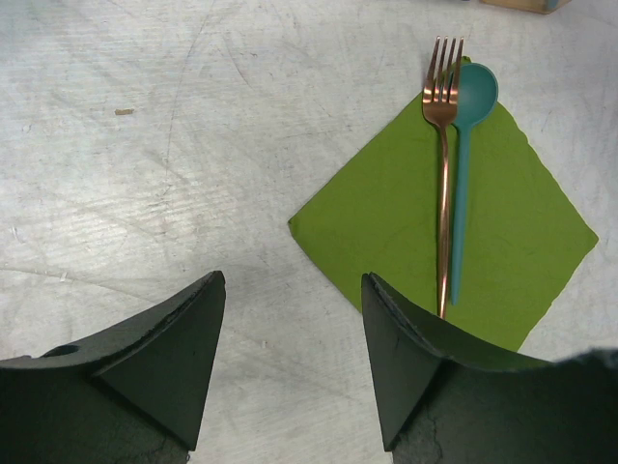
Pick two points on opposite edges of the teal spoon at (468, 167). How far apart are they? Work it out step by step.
True size ≈ 17.9 cm
Edges: (452, 302), (481, 64)
Apparent size = √((481 - 452)² + (302 - 64)²) = 240 px
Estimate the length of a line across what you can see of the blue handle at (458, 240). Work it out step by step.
True size ≈ 13.3 cm
Edges: (455, 304), (465, 128)
Apparent size = √((465 - 455)² + (304 - 128)²) = 176 px
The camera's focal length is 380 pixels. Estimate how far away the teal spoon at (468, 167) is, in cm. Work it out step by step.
Depth = focal length × true size / apparent size = 380 × 17.9 / 240 = 28.3 cm
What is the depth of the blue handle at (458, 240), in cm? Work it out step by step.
Depth = focal length × true size / apparent size = 380 × 13.3 / 176 = 28.7 cm
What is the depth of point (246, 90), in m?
0.251
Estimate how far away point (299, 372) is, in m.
0.256
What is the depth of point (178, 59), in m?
0.240
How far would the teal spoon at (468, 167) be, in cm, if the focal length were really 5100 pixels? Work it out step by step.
Depth = focal length × true size / apparent size = 5100 × 17.9 / 240 = 380.4 cm
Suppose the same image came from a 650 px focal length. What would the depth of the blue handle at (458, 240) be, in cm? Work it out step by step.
Depth = focal length × true size / apparent size = 650 × 13.3 / 176 = 49.1 cm
